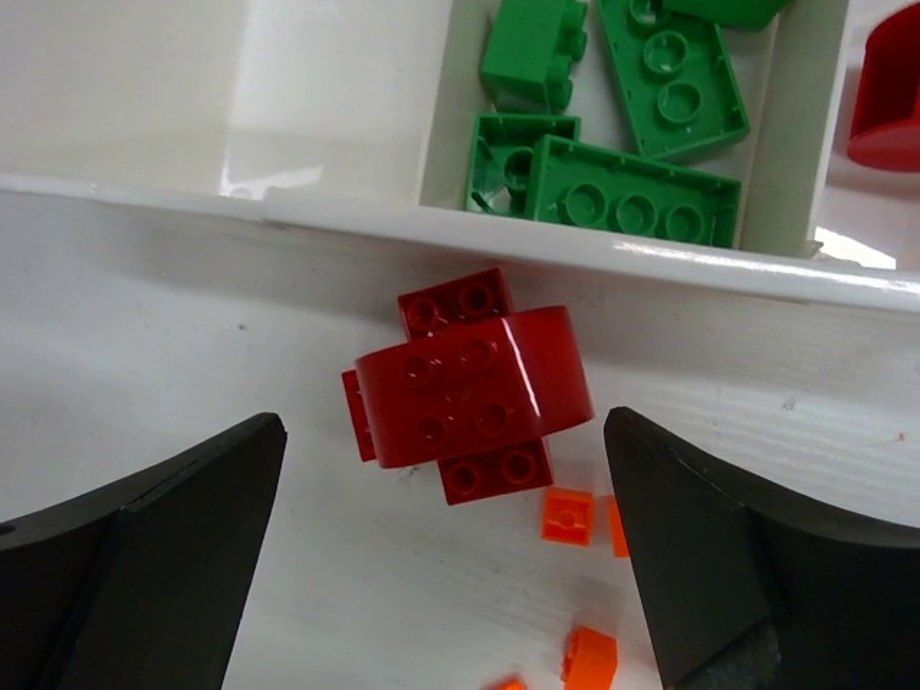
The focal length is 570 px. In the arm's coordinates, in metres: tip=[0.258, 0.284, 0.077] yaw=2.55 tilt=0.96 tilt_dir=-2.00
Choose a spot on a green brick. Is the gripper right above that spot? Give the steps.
Green brick: at (585, 186)
Going straight down, the gripper lands at: (443, 422)
Offset right in the picture ≈ 0.037 m
Offset up in the picture ≈ 0.065 m
Picture right, in the arm's axes = (cos(yaw), sin(yaw)) = (cos(2.55), sin(2.55)) = (-0.830, 0.558)
Picture up, in the arm's axes = (-sin(yaw), cos(yaw)) = (-0.558, -0.830)
Move = offset right × picture right + offset up × picture up = 0.037 × (-0.830, 0.558) + 0.065 × (-0.558, -0.830) = (-0.067, -0.033) m
New position = tip + move = (0.258, 0.284) + (-0.067, -0.033) = (0.191, 0.251) m
Length of the move = √((-0.067)² + (-0.033)²) = 0.075 m
Lined up (within 0.02 m)? 0.075 ≥ 0.02, so no
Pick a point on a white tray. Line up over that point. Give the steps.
White tray: at (151, 331)
Going straight down, the gripper lands at: (443, 422)
Offset right in the picture ≈ -0.137 m
Offset up in the picture ≈ 0.033 m
Picture right, in the arm's axes = (cos(yaw), sin(yaw)) = (cos(2.55), sin(2.55)) = (-0.830, 0.558)
Picture up, in the arm's axes = (-sin(yaw), cos(yaw)) = (-0.558, -0.830)
Move = offset right × picture right + offset up × picture up = -0.137 × (-0.830, 0.558) + 0.033 × (-0.558, -0.830) = (0.095, -0.104) m
New position = tip + move = (0.258, 0.284) + (0.095, -0.104) = (0.353, 0.180) m
Length of the move = √(0.095² + (-0.104)²) = 0.141 m
Lined up to begin with (within 0.02 m)? 0.141 ≥ 0.02, so no
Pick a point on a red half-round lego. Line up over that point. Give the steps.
Red half-round lego: at (886, 115)
Going straight down, the gripper lands at: (443, 422)
Offset right in the picture ≈ 0.113 m
Offset up in the picture ≈ 0.077 m
Picture right, in the arm's axes = (cos(yaw), sin(yaw)) = (cos(2.55), sin(2.55)) = (-0.830, 0.558)
Picture up, in the arm's axes = (-sin(yaw), cos(yaw)) = (-0.558, -0.830)
Move = offset right × picture right + offset up × picture up = 0.113 × (-0.830, 0.558) + 0.077 × (-0.558, -0.830) = (-0.137, -0.001) m
New position = tip + move = (0.258, 0.284) + (-0.137, -0.001) = (0.121, 0.283) m
Length of the move = √((-0.137)² + (-0.001)²) = 0.137 m
Lined up to begin with (within 0.02 m)? 0.137 ≥ 0.02, so no
